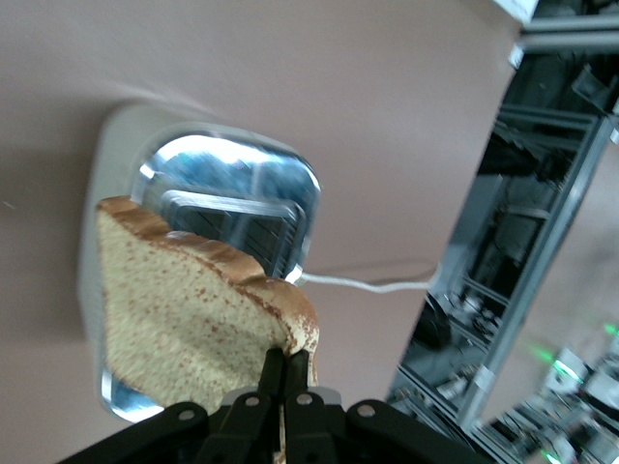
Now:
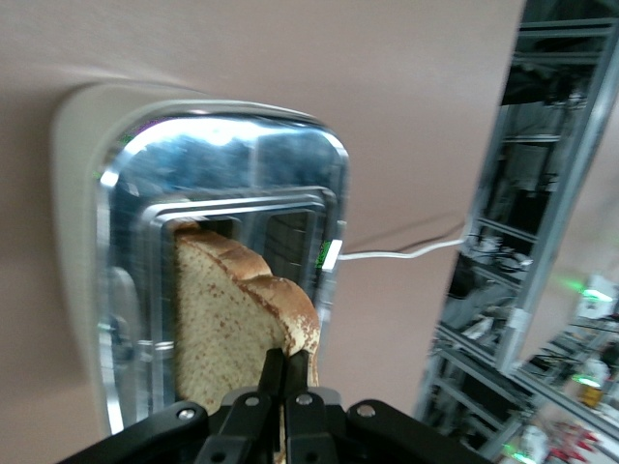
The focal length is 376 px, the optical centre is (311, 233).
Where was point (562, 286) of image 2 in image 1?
[530, 353]
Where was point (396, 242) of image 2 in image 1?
[366, 274]
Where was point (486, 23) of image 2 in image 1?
[470, 103]
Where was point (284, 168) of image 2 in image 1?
[269, 184]
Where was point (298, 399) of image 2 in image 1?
on the gripper
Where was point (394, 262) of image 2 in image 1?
[364, 293]
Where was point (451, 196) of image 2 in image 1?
[424, 244]
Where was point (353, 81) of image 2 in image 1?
[347, 131]
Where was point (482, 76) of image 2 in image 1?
[463, 145]
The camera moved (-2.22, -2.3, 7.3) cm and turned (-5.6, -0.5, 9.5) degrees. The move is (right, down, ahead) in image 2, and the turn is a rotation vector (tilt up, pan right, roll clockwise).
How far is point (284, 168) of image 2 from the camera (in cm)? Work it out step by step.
Same point in image 1: (269, 184)
Lens distortion: small
Corrected for the turn = (269, 184) rotated by (5.6, 0.5, -9.5) degrees = (261, 154)
Disparity in x = 261 - 284 = -23 px
Pixels from centre = 261 - 311 = -50 px
Depth = (focal length * move right - pixels from centre * move ahead) / disparity = (376 * (-2.22) - (-50) * 7.3) / (-23) = (-834.72 - (-365)) / (-23) = -469.72 / (-23) = 20.4 cm
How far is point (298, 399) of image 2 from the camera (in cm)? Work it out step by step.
Same point in image 1: it moves with the camera, so can't triangulate
Depth ~ 11.7 cm
